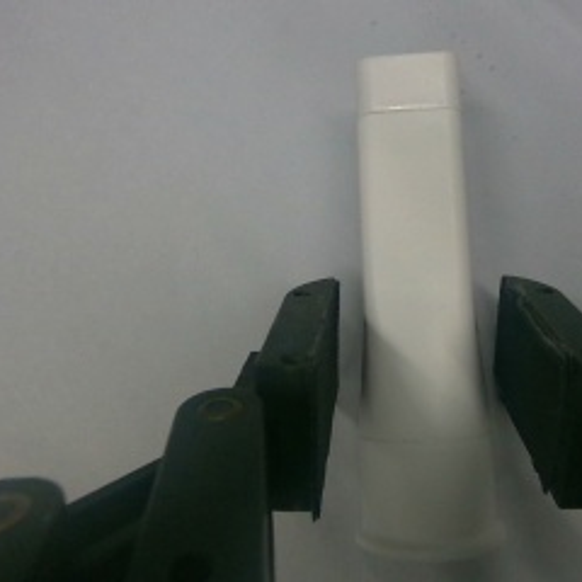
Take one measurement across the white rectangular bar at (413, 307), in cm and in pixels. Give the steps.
Real size ≈ 1.7 cm
Endpoints: (364, 307), (474, 307)
Size in pixels = 474 − 364 = 110 px
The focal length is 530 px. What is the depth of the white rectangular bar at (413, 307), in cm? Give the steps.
Depth = focal length × real size ÷ size in pixels = 530 × 1.7 ÷ 110 = 8.2 cm
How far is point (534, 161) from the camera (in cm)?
11.4
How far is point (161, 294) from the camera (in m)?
0.119
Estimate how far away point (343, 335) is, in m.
0.099
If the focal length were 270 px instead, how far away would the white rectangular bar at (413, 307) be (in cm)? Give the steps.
Depth = focal length × real size ÷ size in pixels = 270 × 1.7 ÷ 110 = 4.2 cm
